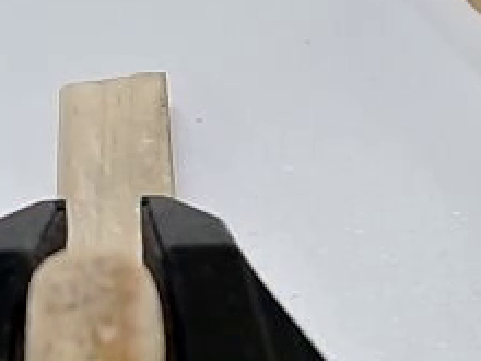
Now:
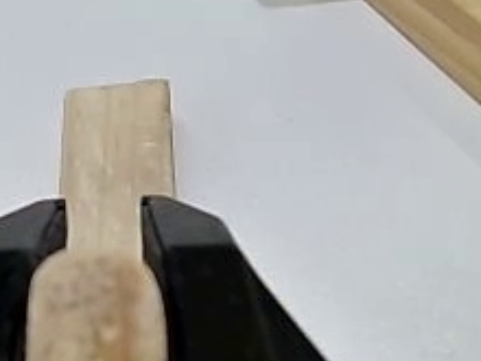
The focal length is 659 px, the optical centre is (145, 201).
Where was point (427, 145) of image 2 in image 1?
[442, 68]
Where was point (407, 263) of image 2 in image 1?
[412, 174]
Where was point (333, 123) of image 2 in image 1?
[352, 45]
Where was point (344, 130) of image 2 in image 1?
[362, 52]
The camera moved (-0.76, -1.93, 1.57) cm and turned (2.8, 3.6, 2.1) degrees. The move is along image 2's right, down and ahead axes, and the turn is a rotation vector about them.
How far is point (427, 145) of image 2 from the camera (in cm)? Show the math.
Match in image 1: (442, 68)
Lens distortion: small
With the camera's turn undone = (442, 68) rotated by (-2.8, -3.6, -2.1) degrees = (387, 94)
Shift in y = 94 - 145 = -51 px
Pixels from centre = 94 - 201 = -107 px
Depth = (focal length * move down - pixels from centre * move ahead) / shift = (659 * (-1.93) - (-107) * 1.57) / (-51) = (-1271.87 - (-167.99)) / (-51) = -1103.88 / (-51) = 21.6 cm
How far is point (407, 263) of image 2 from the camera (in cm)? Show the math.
Match in image 1: (412, 174)
Lens distortion: small
With the camera's turn undone = (412, 174) rotated by (-2.8, -3.6, -2.1) degrees = (364, 198)
Shift in y = 198 - 263 = -65 px
Pixels from centre = 198 - 201 = -3 px
Depth = (focal length * move down - pixels from centre * move ahead) / shift = (659 * (-1.93) - (-3) * 1.57) / (-65) = (-1271.87 - (-4.71)) / (-65) = -1267.16 / (-65) = 19.5 cm
